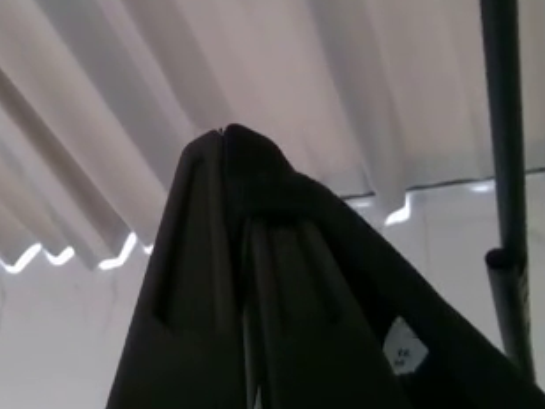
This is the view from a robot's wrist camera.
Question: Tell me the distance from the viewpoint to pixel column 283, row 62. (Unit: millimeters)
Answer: About 1160 mm.

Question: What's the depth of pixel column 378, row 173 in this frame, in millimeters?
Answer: About 1421 mm.

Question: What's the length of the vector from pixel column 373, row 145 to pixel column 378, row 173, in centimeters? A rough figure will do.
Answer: About 9 cm.

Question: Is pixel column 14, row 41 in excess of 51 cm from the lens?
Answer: Yep.

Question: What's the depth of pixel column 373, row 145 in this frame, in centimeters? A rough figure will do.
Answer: About 135 cm.

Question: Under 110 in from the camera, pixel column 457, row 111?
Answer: Yep.

